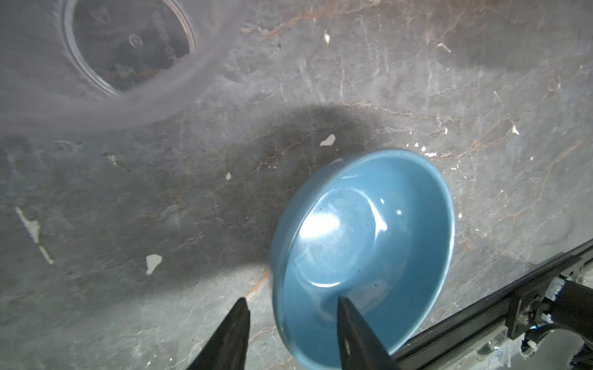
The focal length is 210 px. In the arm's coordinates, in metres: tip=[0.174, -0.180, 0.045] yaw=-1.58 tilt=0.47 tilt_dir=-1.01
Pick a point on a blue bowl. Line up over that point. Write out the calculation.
Blue bowl: pixel (363, 239)
Where the gripper would land: (266, 260)
Gap right in the image: about 0.069 m
Gap up in the image: about 0.005 m
Image right, in the arm's axes = (cos(yaw), sin(yaw)) = (cos(-1.58), sin(-1.58)) = (-0.009, -1.000)
Image up, in the arm's axes = (-sin(yaw), cos(yaw)) = (1.000, -0.009)
Move = gap right * image right + gap up * image up = 0.069 * (-0.009, -1.000) + 0.005 * (1.000, -0.009) = (0.004, -0.069) m
Target = tip + move = (0.174, -0.180) + (0.004, -0.069) = (0.178, -0.249) m
Length of the move = sqrt(0.004^2 + (-0.069)^2) = 0.069 m
Lined up before moving (within 0.02 m)? 0.069 >= 0.02, so no
